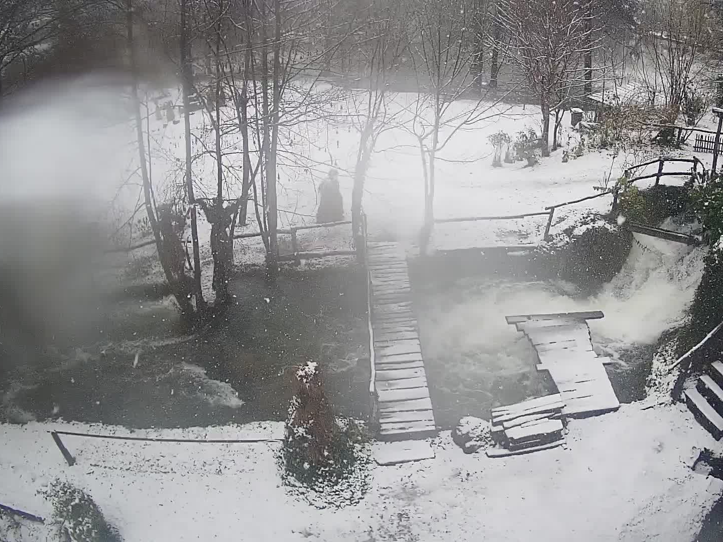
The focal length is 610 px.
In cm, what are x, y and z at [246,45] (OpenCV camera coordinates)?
(-246, -483, 1334)

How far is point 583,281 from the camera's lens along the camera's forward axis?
1434 cm

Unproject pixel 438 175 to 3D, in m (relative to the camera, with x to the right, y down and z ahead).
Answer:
(2.58, -3.19, 20.51)

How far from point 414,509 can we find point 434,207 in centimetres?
1048

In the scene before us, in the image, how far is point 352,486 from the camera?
935cm

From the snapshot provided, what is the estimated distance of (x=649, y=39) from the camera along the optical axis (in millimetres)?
26816

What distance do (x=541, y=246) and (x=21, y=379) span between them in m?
12.0

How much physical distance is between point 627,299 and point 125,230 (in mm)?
13676

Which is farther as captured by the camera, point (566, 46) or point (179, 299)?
point (566, 46)

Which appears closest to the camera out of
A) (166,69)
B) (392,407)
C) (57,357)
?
(392,407)

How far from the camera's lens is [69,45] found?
644 inches

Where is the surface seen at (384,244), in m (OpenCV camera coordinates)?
(0.58, -0.67, 15.44)

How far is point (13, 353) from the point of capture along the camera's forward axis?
1363cm

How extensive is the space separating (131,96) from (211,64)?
2.44 m

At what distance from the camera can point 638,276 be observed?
13.6m

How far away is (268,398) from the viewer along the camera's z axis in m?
12.0

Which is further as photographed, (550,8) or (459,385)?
(550,8)

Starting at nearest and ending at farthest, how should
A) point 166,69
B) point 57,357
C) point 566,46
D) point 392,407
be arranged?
1. point 392,407
2. point 57,357
3. point 166,69
4. point 566,46

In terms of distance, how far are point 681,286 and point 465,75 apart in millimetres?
8673

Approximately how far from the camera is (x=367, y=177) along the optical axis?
2038cm

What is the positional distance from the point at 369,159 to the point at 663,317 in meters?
8.58

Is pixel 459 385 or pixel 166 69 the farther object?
pixel 166 69

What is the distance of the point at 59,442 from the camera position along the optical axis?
1040 cm
